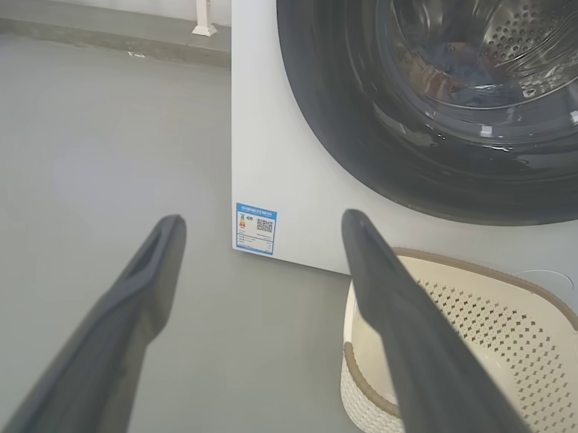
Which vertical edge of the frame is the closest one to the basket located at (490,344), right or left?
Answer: right
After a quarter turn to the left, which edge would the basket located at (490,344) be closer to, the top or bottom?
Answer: top
